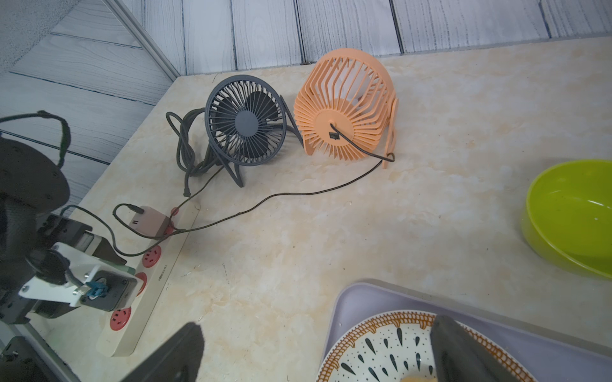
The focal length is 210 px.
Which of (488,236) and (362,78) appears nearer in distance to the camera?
(488,236)

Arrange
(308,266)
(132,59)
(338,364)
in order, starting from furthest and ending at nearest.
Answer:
(132,59), (308,266), (338,364)

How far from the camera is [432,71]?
0.383 m

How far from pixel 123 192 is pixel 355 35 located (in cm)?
62.7

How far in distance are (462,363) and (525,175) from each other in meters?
0.307

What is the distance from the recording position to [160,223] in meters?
0.358

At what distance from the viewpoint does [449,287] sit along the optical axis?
0.241 meters

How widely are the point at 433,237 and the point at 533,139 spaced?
0.604 ft

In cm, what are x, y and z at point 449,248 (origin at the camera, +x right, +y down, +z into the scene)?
(17.5, 5.0, 25.7)

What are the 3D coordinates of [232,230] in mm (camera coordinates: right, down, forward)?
(-120, 43, 367)

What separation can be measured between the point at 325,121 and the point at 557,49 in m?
0.373

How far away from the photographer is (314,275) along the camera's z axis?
293 millimetres

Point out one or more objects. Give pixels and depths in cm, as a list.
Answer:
- orange fan (344, 105): 29.0 cm
- patterned plate (380, 350): 21.7 cm
- navy fan (244, 120): 35.0 cm

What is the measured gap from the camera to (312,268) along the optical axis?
0.297m

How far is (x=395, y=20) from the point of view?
409 millimetres

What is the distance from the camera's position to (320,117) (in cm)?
30.4

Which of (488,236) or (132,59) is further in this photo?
(132,59)

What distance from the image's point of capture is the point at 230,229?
1.212 ft
